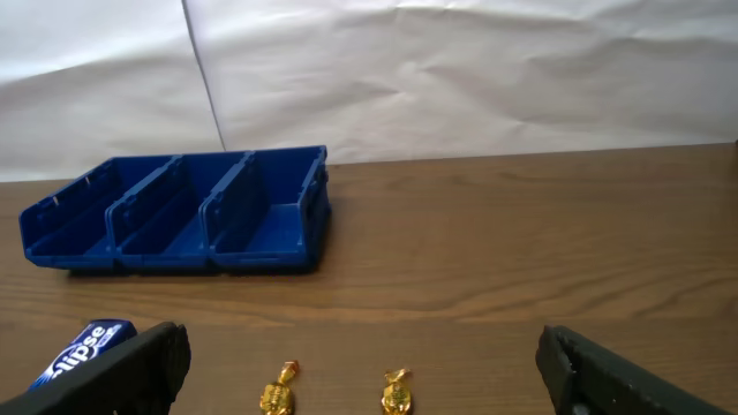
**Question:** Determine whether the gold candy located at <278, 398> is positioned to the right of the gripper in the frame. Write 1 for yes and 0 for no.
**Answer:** 0

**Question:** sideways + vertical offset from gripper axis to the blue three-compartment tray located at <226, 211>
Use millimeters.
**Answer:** left: 152, down: 114

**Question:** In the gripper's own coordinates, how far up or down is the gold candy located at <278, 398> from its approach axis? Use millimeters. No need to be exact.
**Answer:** down: 168

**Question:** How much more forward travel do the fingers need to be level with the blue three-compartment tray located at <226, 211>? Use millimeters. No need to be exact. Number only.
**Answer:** 271

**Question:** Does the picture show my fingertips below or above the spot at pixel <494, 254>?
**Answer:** below

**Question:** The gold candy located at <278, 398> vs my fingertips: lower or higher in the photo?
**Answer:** lower

